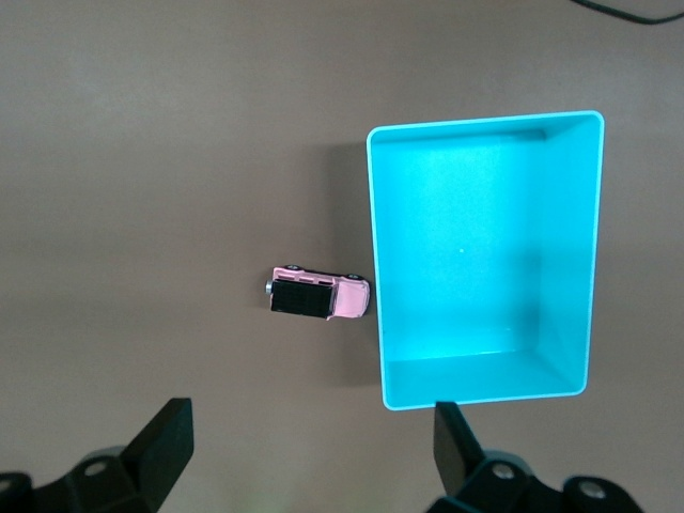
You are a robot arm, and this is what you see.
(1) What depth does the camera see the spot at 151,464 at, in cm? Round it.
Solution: 12 cm.
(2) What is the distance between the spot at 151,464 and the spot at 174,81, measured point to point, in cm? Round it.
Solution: 48 cm.
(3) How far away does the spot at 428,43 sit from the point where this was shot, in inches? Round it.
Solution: 19 in.
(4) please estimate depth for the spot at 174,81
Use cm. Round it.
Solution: 49 cm.
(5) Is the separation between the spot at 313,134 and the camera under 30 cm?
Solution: No.
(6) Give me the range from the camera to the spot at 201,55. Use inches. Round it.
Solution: 19 in.
